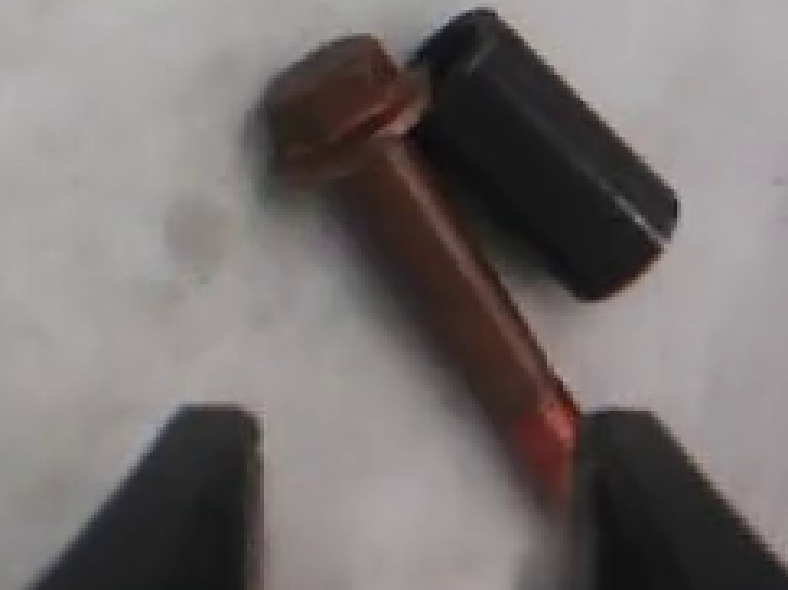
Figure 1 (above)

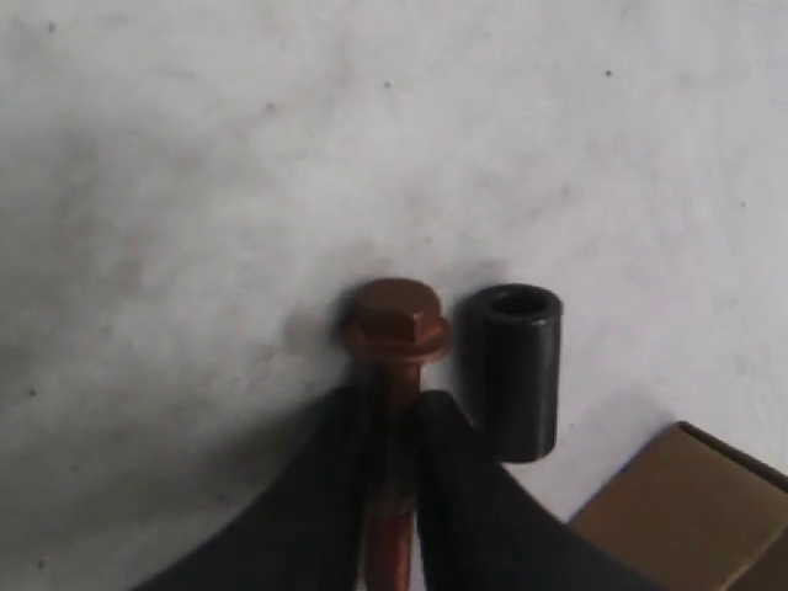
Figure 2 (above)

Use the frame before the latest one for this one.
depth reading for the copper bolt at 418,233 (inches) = 7.0
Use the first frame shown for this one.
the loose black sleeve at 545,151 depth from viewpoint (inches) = 7.2
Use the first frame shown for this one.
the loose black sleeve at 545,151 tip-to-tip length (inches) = 1.4
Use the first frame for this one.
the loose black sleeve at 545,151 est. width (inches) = 0.7
